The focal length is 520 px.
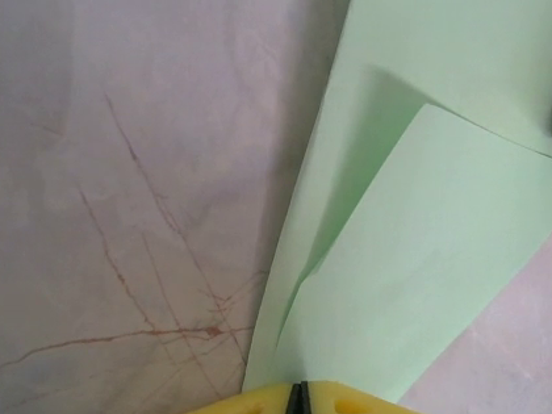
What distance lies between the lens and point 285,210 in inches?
3.24

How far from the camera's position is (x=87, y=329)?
7.0 centimetres

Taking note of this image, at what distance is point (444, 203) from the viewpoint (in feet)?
0.332

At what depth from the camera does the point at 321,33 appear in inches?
3.10

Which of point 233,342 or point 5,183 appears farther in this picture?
point 233,342

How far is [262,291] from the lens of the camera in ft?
0.274

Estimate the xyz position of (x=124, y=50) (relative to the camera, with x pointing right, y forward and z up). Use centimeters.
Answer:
(-1.9, 6.5, 1.9)

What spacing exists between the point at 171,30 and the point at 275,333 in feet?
0.163

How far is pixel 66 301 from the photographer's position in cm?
6.8

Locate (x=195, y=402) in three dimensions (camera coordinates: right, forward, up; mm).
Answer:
(-13, 81, -31)

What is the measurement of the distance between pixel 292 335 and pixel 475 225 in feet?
0.156

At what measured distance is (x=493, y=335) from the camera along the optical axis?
0.122 meters

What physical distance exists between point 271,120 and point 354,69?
1.7 cm

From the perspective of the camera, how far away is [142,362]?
0.246ft

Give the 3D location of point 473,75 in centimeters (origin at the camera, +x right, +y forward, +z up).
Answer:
(3.8, 9.8, 2.5)

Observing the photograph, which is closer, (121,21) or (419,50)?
(121,21)

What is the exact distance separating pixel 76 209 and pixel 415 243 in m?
0.062

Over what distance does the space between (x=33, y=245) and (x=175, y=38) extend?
32 millimetres

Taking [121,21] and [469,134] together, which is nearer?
[121,21]

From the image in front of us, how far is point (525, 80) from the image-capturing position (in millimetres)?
106

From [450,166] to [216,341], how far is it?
5.5cm
